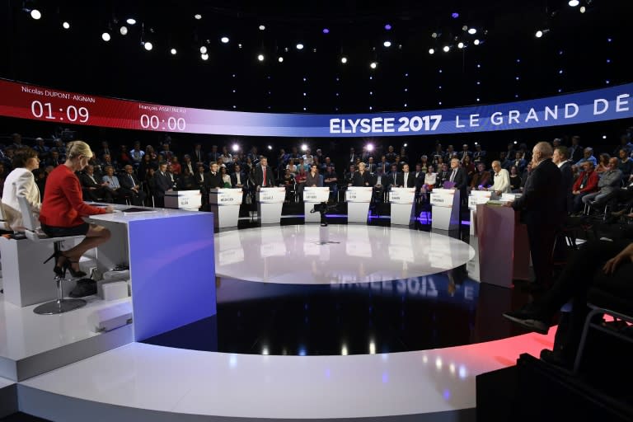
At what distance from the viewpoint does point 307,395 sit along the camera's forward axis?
76.2 inches

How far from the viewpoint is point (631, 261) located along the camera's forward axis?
1595 mm

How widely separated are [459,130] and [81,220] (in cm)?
1067

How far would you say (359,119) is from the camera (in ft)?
41.1

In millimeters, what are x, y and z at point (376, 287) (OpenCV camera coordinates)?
(587, 749, 3889)

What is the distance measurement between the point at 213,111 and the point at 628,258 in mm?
11634

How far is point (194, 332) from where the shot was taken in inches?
108

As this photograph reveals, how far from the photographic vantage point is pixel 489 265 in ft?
13.1

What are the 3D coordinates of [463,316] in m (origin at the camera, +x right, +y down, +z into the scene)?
(1.14, 0.82, 3.07)

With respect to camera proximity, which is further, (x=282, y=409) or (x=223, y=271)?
(x=223, y=271)

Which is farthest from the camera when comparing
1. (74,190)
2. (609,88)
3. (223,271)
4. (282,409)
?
(609,88)

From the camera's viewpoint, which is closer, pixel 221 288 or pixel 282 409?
pixel 282 409

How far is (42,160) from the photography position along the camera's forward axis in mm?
8680

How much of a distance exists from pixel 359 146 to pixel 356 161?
6.12 feet

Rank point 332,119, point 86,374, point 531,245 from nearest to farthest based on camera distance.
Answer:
point 86,374 < point 531,245 < point 332,119

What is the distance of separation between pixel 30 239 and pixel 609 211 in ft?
29.3

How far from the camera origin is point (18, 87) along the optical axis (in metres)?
8.34

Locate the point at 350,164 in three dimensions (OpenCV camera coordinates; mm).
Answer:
(1095, -1490, 12664)

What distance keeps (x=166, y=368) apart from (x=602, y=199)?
27.2ft

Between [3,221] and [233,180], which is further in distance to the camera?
[233,180]

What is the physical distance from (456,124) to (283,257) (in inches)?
329

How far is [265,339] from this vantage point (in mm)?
2646

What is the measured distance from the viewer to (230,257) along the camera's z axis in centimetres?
533
